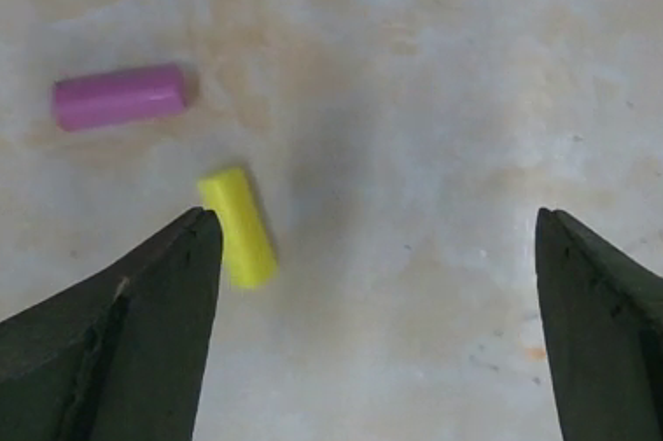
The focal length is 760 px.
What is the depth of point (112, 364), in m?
0.089
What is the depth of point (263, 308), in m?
0.204
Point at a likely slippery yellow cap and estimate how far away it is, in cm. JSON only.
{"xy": [226, 184], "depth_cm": 19.2}
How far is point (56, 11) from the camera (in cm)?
18.9
